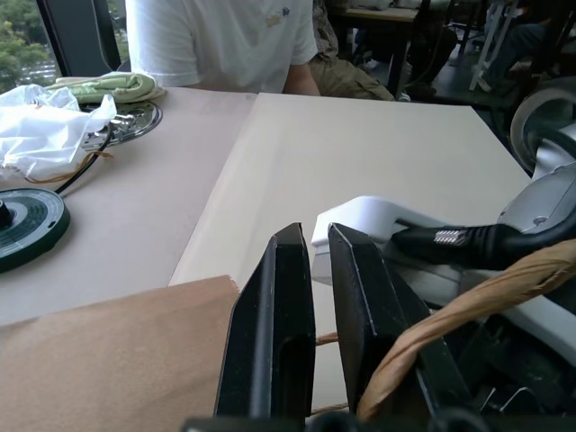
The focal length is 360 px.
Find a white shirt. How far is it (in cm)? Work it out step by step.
Position in the image: (235, 45)
Edges: (130, 46), (316, 46)
Apparent size = 316 − 130 = 186 px
Actual size ≈ 41.9 cm
Depth = focal length × actual size ÷ apparent size = 360 × 41.9 ÷ 186 = 81.1 cm
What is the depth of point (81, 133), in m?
0.420
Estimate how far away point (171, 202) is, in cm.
38.2
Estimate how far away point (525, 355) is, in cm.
12.1
